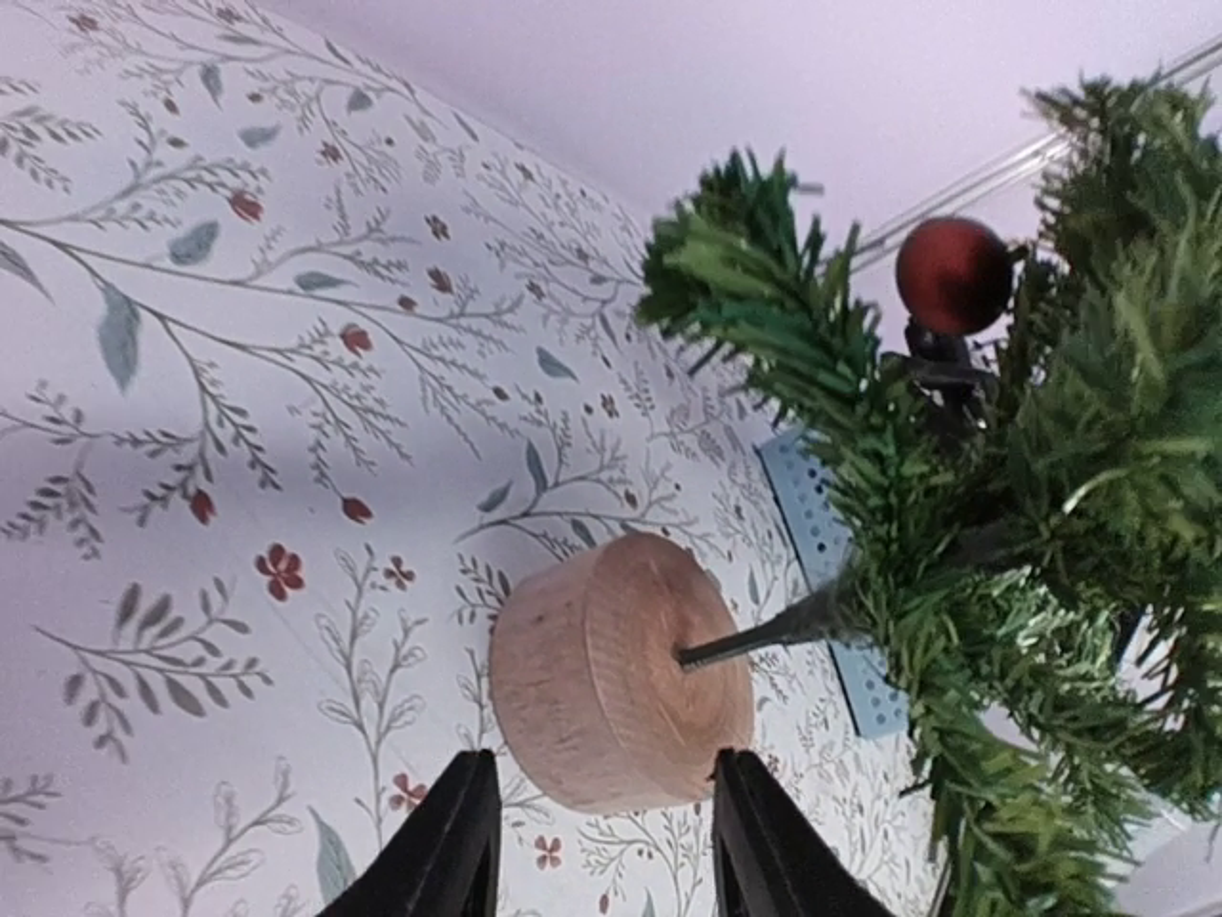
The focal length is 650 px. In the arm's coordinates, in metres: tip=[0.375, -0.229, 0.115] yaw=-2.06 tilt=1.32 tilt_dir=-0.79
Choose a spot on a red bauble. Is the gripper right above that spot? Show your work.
Red bauble: pixel (951, 262)
Spot straight below the gripper: (304, 815)
Gap right in the image ≈ 0.087 m
Gap up in the image ≈ 0.167 m
Image right, in the arm's axes = (cos(yaw), sin(yaw)) = (cos(-2.06), sin(-2.06)) = (-0.470, -0.883)
Image up, in the arm's axes = (-sin(yaw), cos(yaw)) = (0.883, -0.470)
Move = gap right * image right + gap up * image up = 0.087 * (-0.470, -0.883) + 0.167 * (0.883, -0.470) = (0.107, -0.155) m
Goal = tip + move = (0.375, -0.229) + (0.107, -0.155) = (0.482, -0.384) m
Length of the move = sqrt(0.107^2 + (-0.155)^2) = 0.188 m
Lined up (within 0.02 m)? 0.188 >= 0.02, so no
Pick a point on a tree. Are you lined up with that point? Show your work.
Tree: pixel (1028, 507)
Spot straight below the gripper: (304, 815)
Gap right in the image ≈ 0.057 m
Gap up in the image ≈ 0.048 m
Image right, in the arm's axes = (cos(yaw), sin(yaw)) = (cos(-2.06), sin(-2.06)) = (-0.470, -0.883)
Image up, in the arm's axes = (-sin(yaw), cos(yaw)) = (0.883, -0.470)
Move = gap right * image right + gap up * image up = 0.057 * (-0.470, -0.883) + 0.048 * (0.883, -0.470) = (0.016, -0.073) m
Goal = tip + move = (0.375, -0.229) + (0.016, -0.073) = (0.391, -0.302) m
Length of the move = sqrt(0.016^2 + (-0.073)^2) = 0.075 m
Lined up (within 0.02 m)? 0.075 >= 0.02, so no
